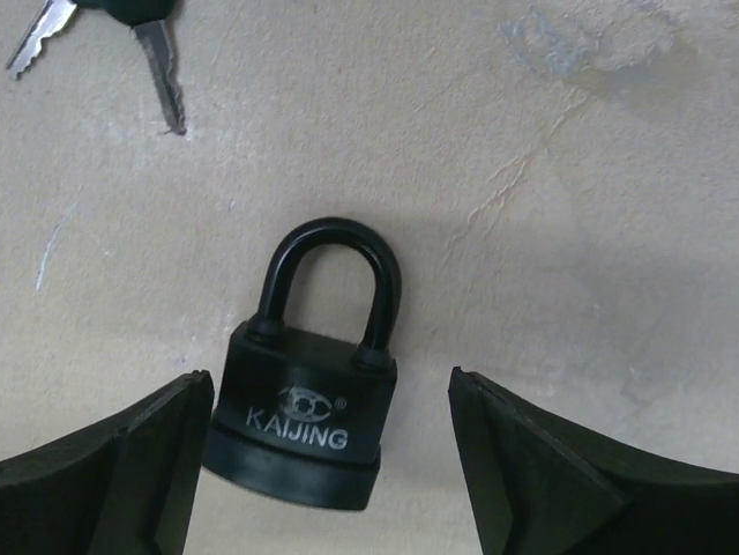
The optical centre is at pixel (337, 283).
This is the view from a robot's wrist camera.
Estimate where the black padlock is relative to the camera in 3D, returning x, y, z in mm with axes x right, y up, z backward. (-9, -31, -148)
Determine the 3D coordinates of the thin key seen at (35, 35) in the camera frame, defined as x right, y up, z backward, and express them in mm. (-92, 75, -150)
